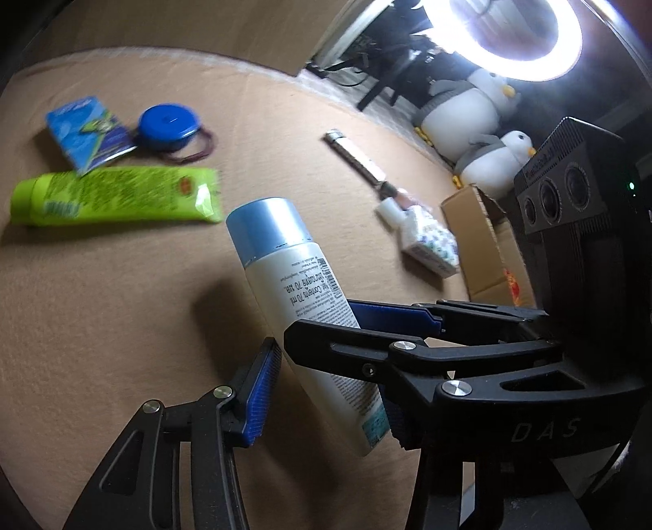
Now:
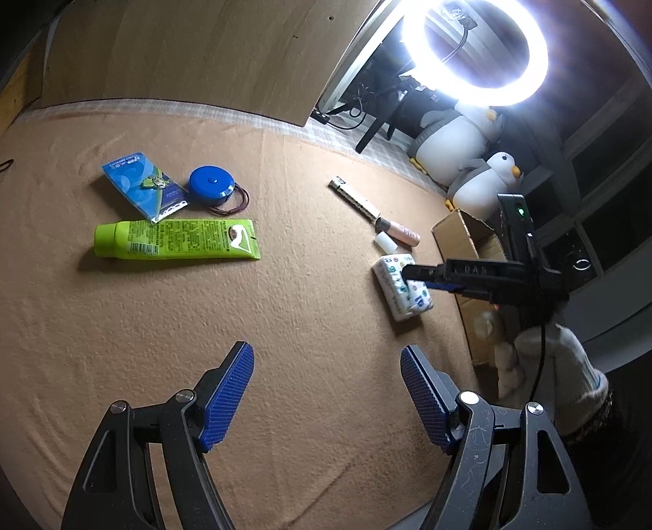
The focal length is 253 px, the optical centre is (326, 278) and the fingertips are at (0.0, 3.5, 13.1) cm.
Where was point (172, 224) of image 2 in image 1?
[105, 175]
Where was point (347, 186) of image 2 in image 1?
[346, 141]
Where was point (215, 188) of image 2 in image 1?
[171, 129]
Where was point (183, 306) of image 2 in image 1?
[105, 291]
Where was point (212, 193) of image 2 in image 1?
[166, 135]
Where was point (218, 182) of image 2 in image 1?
[176, 121]
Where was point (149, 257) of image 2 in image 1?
[68, 220]
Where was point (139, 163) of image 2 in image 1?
[88, 106]
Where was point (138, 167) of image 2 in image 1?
[85, 111]
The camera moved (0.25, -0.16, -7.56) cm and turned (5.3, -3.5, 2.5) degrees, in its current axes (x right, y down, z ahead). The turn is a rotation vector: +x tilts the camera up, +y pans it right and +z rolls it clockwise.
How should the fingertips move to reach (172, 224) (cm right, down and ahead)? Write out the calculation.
In image 1: (105, 175)
Lens distortion: too large to triangulate
Depth by eye ≈ 18.9 cm
Right of the camera ≈ -13.5 cm
Down from the camera ≈ -4.7 cm
Offset = (right, down, depth) - fingertips = (-13.5, -4.7, 18.9) - (0.0, 3.5, 13.1) = (-13.5, -8.2, 5.8) cm
Would the fingertips close on that exact spot? no
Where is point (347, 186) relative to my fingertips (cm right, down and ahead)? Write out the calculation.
In image 1: (346, 141)
Lens distortion: too large to triangulate
Depth by eye ≈ 34.0 cm
Right of the camera ≈ 3.0 cm
Down from the camera ≈ -13.0 cm
Offset = (right, down, depth) - fingertips = (3.0, -13.0, 34.0) - (0.0, 3.5, 13.1) = (3.0, -16.5, 20.9) cm
Would the fingertips close on that exact spot? no
